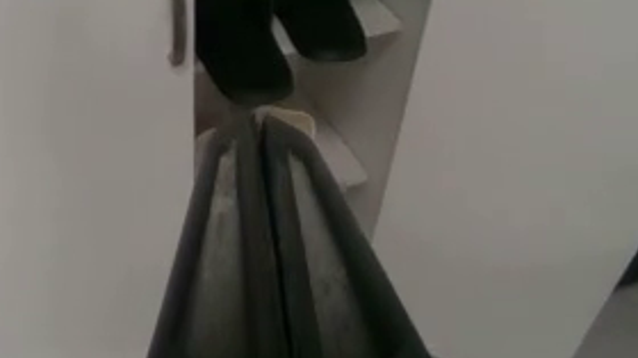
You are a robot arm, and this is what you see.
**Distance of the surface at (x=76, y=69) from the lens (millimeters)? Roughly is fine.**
It's 515 millimetres away.

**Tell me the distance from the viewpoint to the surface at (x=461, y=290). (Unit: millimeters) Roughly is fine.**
869 millimetres, roughly.

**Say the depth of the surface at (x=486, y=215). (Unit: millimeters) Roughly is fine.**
Looks like 790 millimetres.

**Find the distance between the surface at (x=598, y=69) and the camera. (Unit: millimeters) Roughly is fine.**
It's roughly 656 millimetres from the lens.

